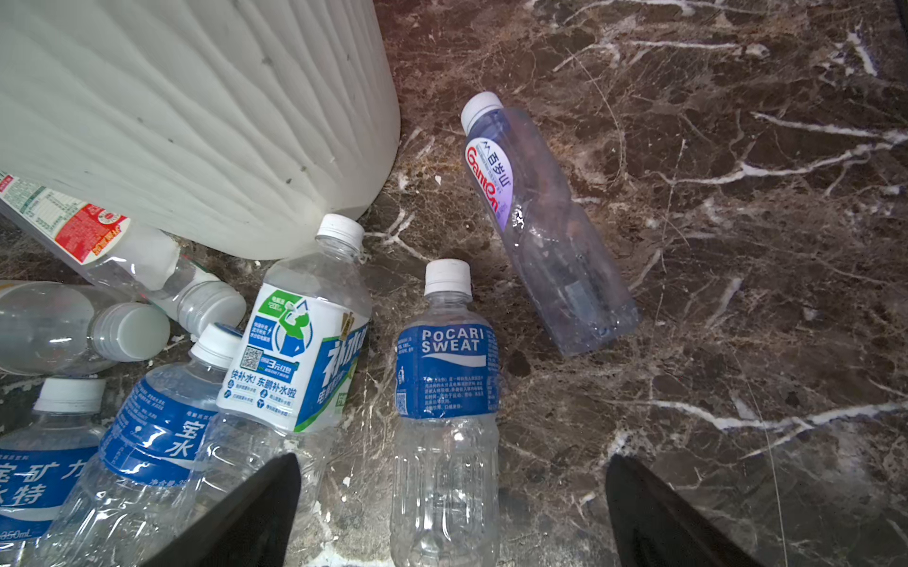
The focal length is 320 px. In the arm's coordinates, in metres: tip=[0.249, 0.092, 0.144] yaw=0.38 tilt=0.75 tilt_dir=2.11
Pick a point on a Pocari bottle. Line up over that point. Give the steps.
Pocari bottle: at (446, 435)
Spot straight below the gripper: (468, 436)
Offset right in the image ≈ -0.012 m
Offset up in the image ≈ 0.000 m
Image right, in the arm's axes = (cos(yaw), sin(yaw)) = (cos(0.38), sin(0.38)) = (0.929, 0.371)
Image up, in the arm's axes = (-sin(yaw), cos(yaw)) = (-0.371, 0.929)
Move = offset right × image right + offset up × image up = -0.012 × (0.929, 0.371) + 0.000 × (-0.371, 0.929) = (-0.011, -0.004) m
New position = tip + move = (0.249, 0.092) + (-0.011, -0.004) = (0.238, 0.088) m
Distance to move = √((-0.011)² + (-0.004)²) = 0.012 m
Lined up before moving (within 0.02 m)? 0.012 < 0.02, so yes
